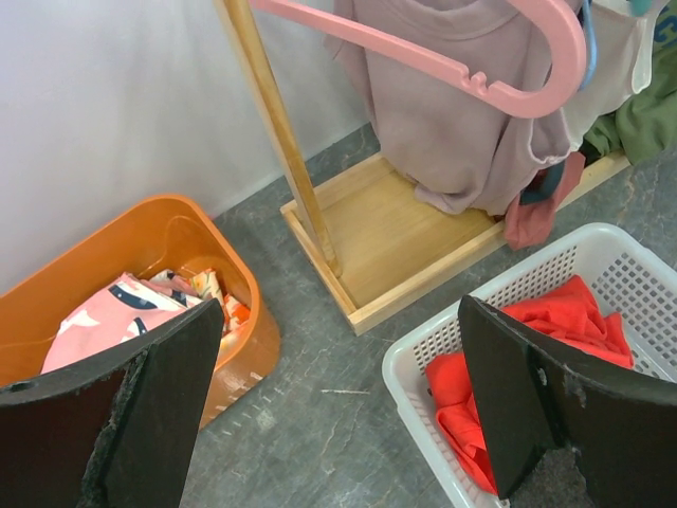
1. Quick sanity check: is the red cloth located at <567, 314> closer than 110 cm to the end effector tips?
Yes
